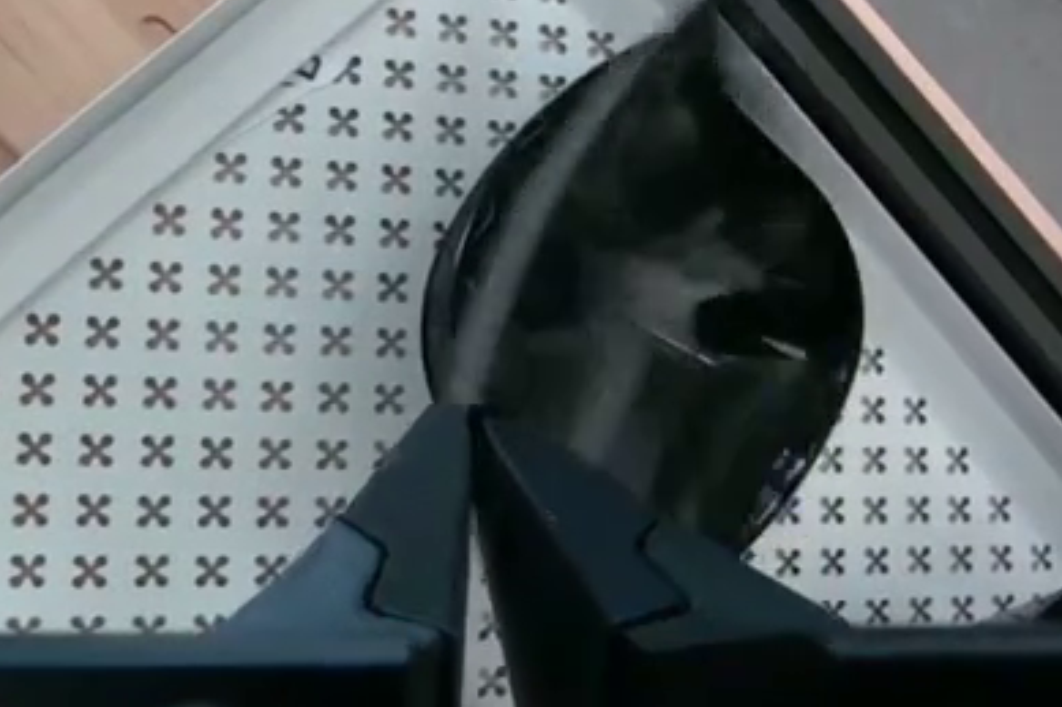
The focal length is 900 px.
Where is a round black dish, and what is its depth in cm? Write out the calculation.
Position in the image: (672, 307)
Edge pixels: (488, 165), (858, 354)
Span in the image = sqrt((858 - 488)^2 + (354 - 165)^2) = 415 px
Physical span ≈ 8.0 cm
Depth = focal length * physical span / span in the image = 900 * 8.0 / 415 = 17.3 cm
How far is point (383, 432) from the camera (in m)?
0.180
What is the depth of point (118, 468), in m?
0.170
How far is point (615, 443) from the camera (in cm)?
15.7
